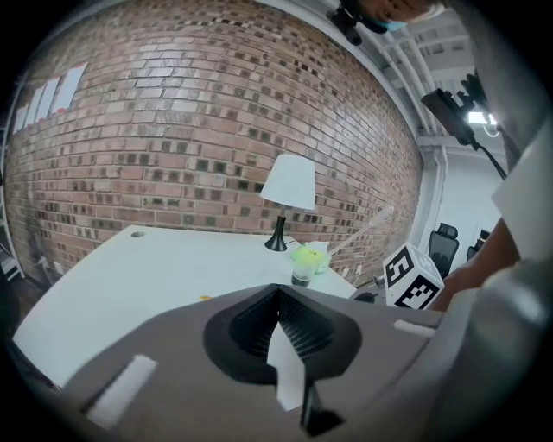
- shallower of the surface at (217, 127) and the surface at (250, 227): the surface at (217, 127)
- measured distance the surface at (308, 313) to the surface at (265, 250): 442 mm
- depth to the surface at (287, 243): 604 mm
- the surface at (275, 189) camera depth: 420 mm
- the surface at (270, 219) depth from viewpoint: 675 mm
